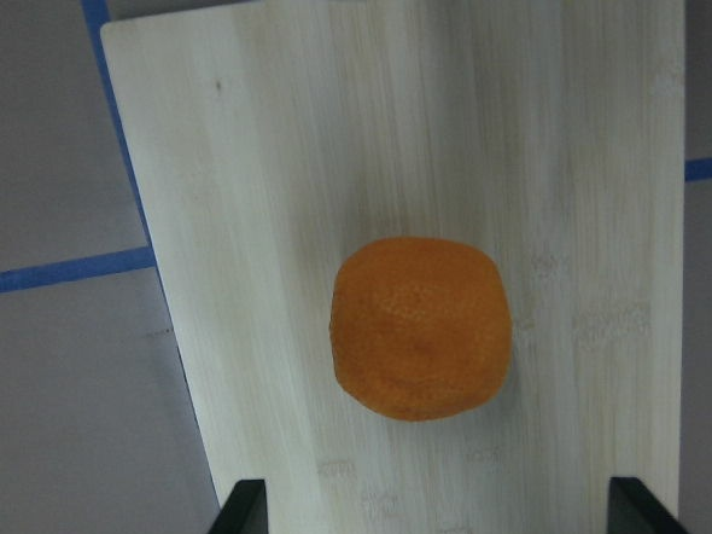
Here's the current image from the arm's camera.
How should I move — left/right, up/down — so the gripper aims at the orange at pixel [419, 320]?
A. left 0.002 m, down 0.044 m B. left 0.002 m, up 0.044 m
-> B
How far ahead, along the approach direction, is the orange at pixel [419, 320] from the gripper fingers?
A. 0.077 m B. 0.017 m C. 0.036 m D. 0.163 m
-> C
